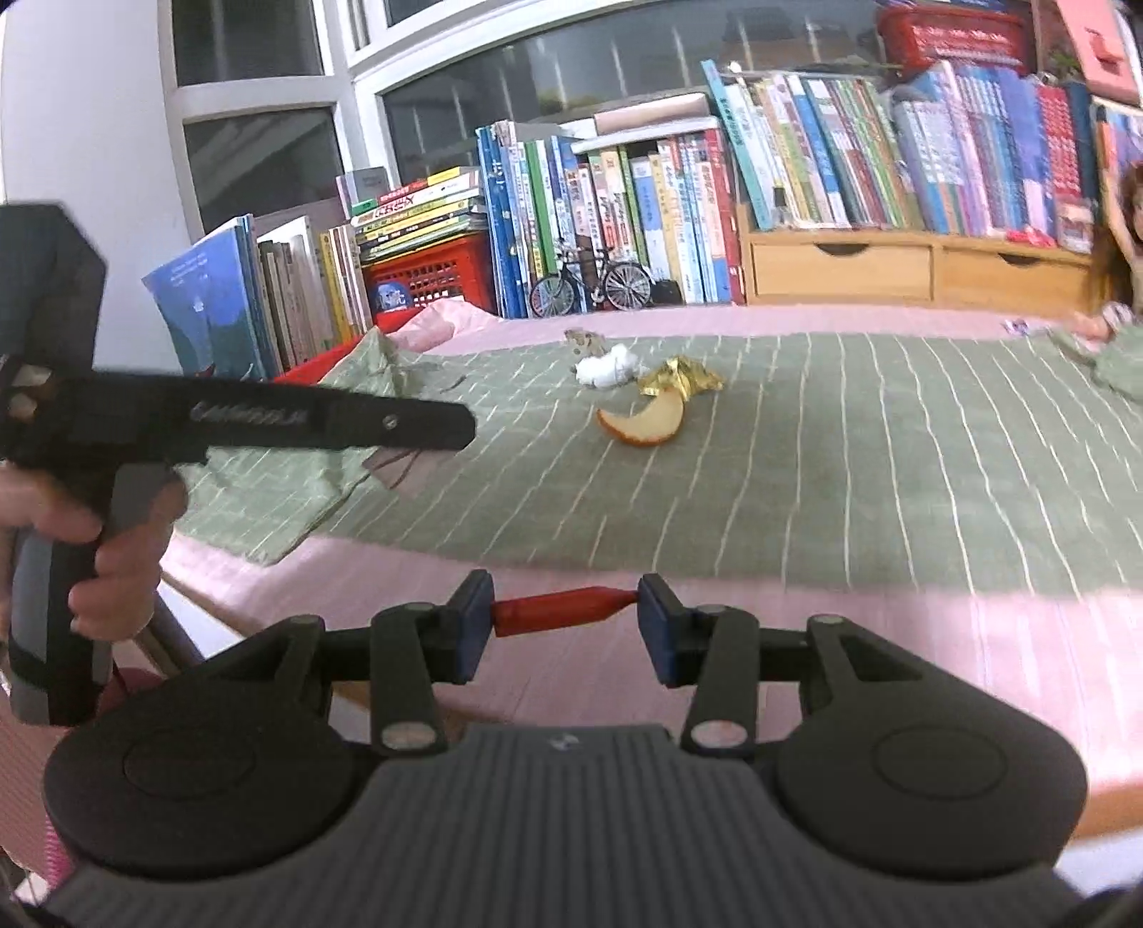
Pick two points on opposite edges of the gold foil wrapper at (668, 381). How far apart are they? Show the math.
True span ≈ 5.3 cm
Endpoints: (640, 391), (708, 369)
Apparent span = √((708 − 640)² + (391 − 369)²) = 71 px
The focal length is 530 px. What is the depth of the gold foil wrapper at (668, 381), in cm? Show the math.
Distance = focal length × true span / apparent span = 530 × 5.3 / 71 = 39.6 cm
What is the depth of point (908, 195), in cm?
52.3
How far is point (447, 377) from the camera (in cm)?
54.5
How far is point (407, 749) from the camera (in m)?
0.054
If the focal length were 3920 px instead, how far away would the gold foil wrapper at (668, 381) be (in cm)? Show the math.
Distance = focal length × true span / apparent span = 3920 × 5.3 / 71 = 292.6 cm
